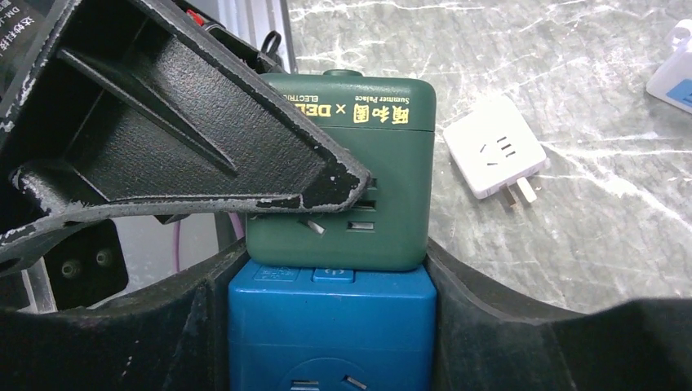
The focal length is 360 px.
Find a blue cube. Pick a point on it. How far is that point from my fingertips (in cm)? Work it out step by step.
Where the fingertips would meet: pixel (338, 238), depth ≈ 14.9 cm
Blue cube: pixel (332, 326), depth ≈ 9.3 cm
Ahead = object depth − fingertip depth = 9.3 − 14.9 = -5.6 cm
Right of the fingertips ≈ 0.1 cm
Down from the fingertips ≈ 1.6 cm
Straight-line distance = √(ahead² + right² + down²) = √((-5.6)² + 0.1² + 1.6²) = 5.8 cm
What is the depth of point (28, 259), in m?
0.115
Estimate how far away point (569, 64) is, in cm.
29.9
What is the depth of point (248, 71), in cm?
8.9
